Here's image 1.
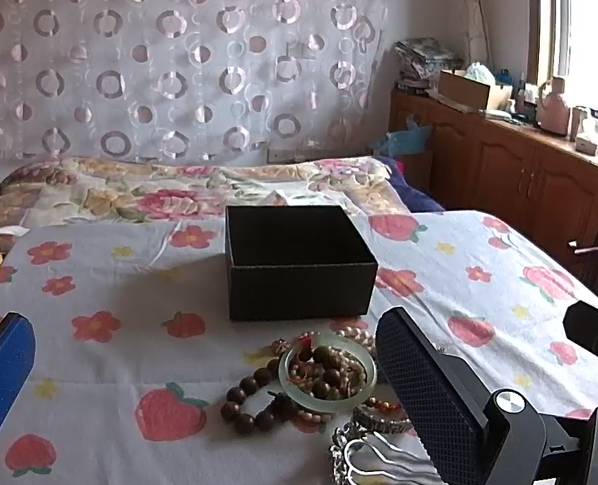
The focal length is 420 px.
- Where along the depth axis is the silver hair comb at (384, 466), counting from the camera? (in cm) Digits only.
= 25
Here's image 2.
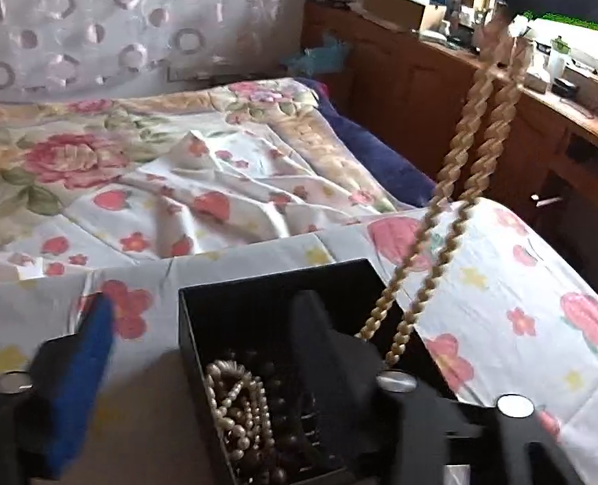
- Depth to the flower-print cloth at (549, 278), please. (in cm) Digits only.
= 40
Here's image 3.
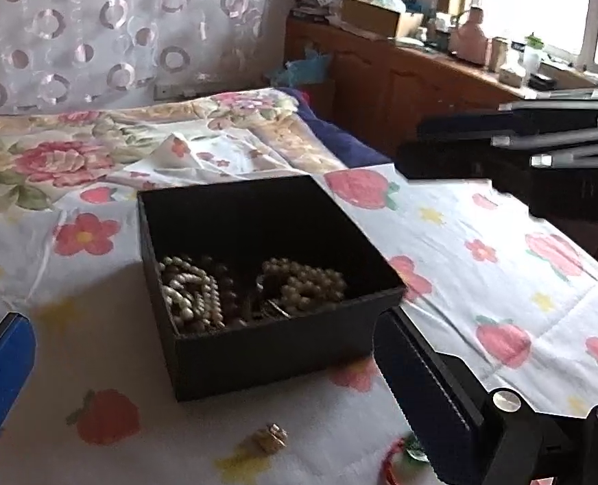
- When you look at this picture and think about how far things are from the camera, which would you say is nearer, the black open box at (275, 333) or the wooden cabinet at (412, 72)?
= black open box
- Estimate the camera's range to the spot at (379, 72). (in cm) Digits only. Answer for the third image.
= 172
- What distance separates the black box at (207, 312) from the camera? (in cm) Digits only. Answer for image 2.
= 24
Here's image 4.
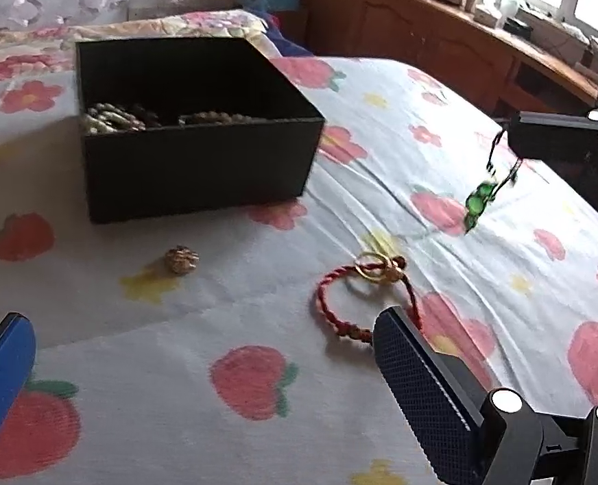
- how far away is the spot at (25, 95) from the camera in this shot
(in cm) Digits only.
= 27
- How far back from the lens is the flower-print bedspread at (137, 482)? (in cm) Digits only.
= 12
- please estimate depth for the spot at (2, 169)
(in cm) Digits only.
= 21
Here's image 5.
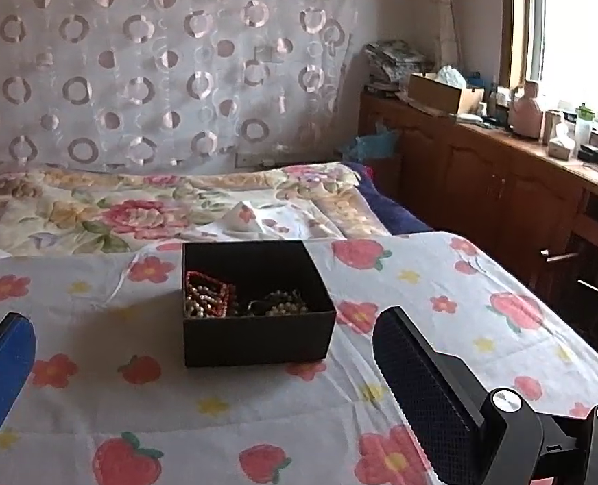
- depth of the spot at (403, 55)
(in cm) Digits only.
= 221
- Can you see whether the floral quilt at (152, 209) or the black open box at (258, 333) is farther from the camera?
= floral quilt
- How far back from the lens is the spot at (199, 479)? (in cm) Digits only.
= 25
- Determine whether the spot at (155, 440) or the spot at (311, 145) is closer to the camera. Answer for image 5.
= spot at (155, 440)
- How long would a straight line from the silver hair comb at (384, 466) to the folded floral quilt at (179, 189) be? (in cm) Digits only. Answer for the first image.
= 122
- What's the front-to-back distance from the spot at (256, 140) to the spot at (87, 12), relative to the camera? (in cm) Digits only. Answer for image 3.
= 35
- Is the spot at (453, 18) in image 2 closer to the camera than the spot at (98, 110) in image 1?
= yes
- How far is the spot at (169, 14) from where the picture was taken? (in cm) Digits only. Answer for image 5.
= 180
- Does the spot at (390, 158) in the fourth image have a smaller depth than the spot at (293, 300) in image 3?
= no
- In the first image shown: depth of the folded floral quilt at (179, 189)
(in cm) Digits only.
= 133
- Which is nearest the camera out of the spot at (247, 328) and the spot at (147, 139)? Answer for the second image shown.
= spot at (247, 328)
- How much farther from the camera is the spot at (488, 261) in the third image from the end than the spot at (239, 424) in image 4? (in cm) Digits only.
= 21
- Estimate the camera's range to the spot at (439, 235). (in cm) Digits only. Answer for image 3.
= 38
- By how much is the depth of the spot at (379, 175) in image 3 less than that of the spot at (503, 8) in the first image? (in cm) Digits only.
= 139
